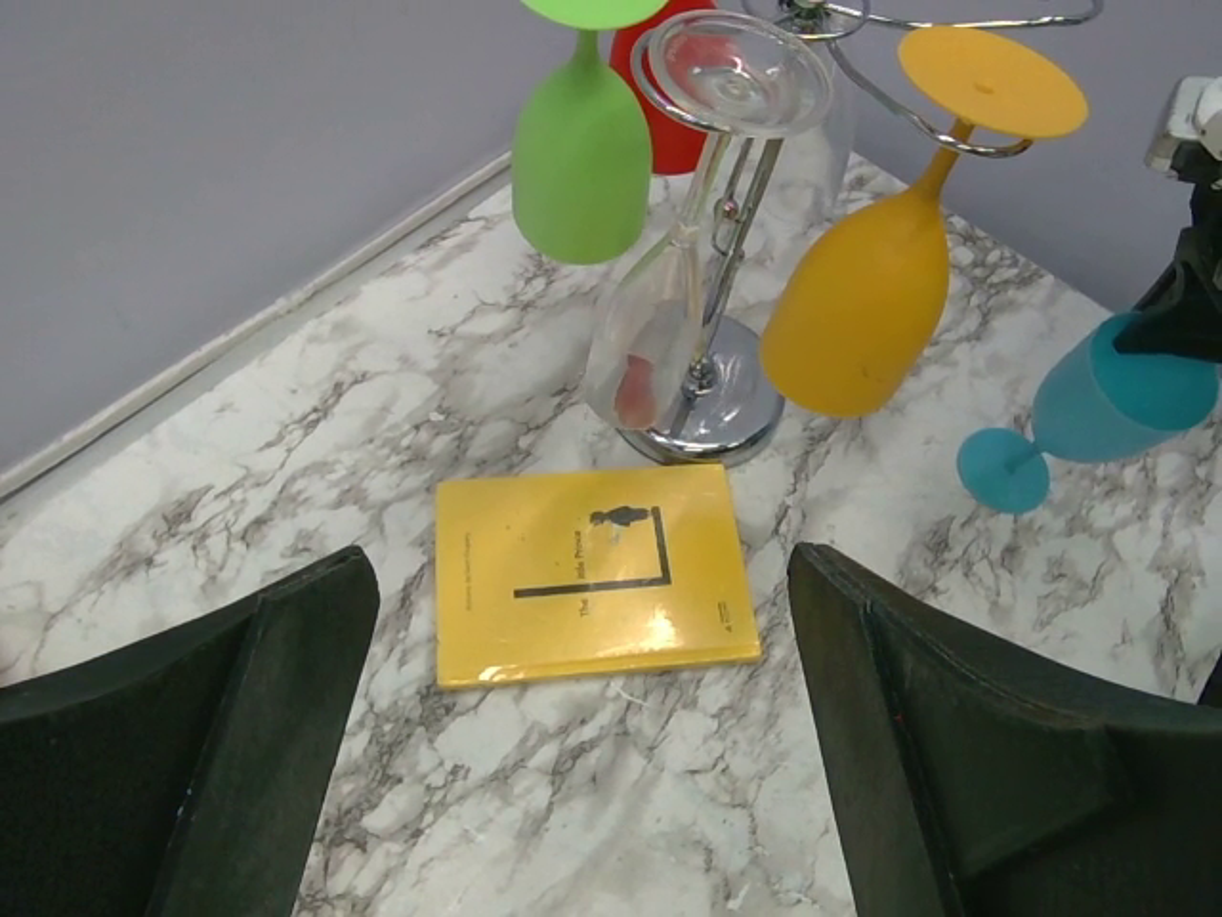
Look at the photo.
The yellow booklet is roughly 5.7 inches across.
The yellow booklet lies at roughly 20.6 inches from the camera.
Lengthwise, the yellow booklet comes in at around 8.3 inches.
